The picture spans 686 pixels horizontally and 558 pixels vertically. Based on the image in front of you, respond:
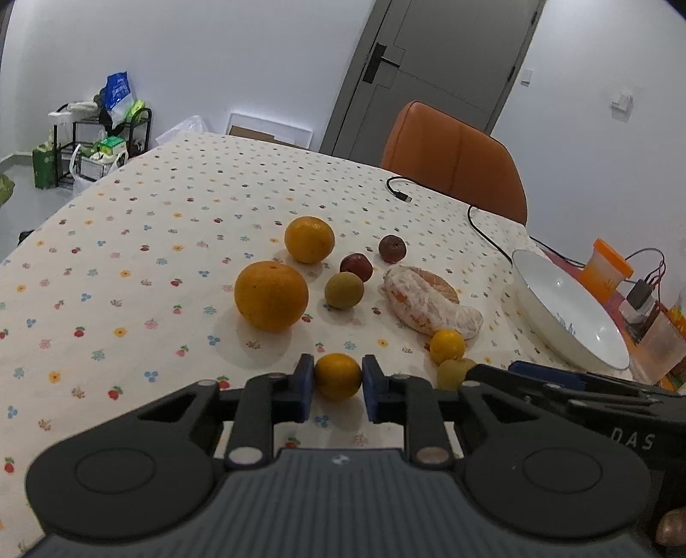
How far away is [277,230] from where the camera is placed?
0.911 ft

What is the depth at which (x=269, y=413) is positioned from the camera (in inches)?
3.11

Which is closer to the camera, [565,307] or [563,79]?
[565,307]

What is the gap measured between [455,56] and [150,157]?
66.38 inches

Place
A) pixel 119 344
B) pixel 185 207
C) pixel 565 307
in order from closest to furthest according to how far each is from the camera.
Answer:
1. pixel 119 344
2. pixel 185 207
3. pixel 565 307

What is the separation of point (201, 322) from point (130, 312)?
45 mm

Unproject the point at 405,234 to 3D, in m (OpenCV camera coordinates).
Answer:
(0.074, -0.061, 0.360)

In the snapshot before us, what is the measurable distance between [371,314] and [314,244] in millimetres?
67

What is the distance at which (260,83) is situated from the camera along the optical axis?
4.478ft

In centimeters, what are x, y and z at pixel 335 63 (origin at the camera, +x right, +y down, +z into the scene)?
(-2.7, -113.4, 133.8)

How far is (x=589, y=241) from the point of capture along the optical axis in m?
0.891

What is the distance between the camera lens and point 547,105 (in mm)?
1118

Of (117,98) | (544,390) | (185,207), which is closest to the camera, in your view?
(544,390)

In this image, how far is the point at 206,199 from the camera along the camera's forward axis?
28.1cm

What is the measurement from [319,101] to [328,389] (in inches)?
65.74

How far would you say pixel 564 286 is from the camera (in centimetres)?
37.5

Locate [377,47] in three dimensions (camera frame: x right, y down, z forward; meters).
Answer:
(0.187, -1.214, 1.280)

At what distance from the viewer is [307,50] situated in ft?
4.205

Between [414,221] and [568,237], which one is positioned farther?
[568,237]

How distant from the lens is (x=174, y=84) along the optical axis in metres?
1.287

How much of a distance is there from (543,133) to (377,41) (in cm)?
93.1

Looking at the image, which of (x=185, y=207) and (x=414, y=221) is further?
(x=414, y=221)

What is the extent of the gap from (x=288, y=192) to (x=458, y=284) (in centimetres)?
21.2
